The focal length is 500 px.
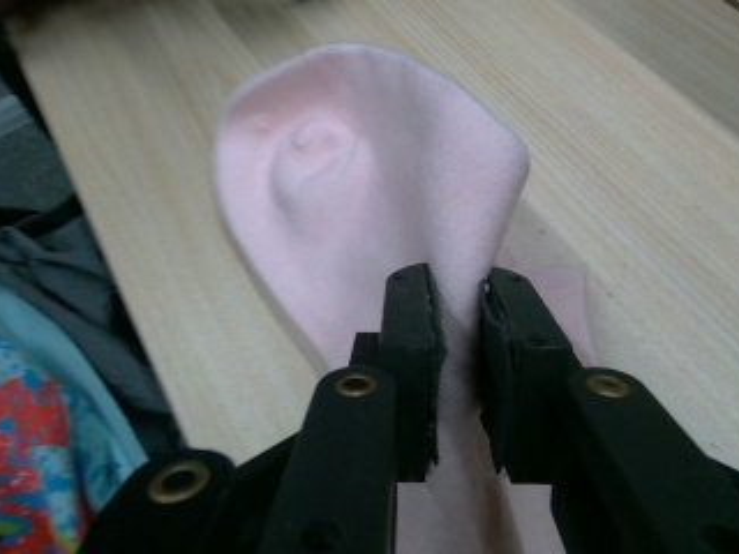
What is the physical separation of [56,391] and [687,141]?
0.24m

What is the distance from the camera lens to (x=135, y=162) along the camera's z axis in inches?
7.58

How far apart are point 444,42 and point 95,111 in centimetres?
14.0

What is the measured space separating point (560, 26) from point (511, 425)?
0.17 meters

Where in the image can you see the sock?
(361, 174)

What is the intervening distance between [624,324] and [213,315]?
0.401 feet

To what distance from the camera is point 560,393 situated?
0.233ft

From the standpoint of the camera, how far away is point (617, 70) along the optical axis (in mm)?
171

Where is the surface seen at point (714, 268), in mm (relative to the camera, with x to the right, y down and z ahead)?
(100, -2, 136)

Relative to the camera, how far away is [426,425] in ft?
0.25

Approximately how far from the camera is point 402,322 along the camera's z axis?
0.273ft

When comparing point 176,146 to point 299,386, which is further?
point 176,146

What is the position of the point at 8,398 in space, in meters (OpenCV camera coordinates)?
(-0.131, 0.044, 0.194)

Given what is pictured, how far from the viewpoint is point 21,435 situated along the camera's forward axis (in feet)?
0.61

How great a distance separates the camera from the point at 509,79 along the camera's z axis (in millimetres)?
177

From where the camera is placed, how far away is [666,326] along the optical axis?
13.3 cm

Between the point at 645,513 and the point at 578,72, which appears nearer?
the point at 645,513

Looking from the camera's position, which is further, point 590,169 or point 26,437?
point 26,437
